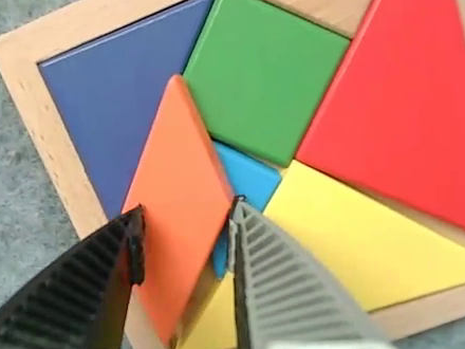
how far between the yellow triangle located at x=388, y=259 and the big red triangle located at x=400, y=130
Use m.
0.035 meters
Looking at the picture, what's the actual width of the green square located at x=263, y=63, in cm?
3.3 centimeters
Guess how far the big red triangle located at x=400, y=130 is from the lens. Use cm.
11.9 centimeters
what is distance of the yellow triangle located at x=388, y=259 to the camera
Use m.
0.127 meters
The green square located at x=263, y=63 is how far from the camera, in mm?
116 millimeters
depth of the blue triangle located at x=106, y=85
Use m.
0.119 meters
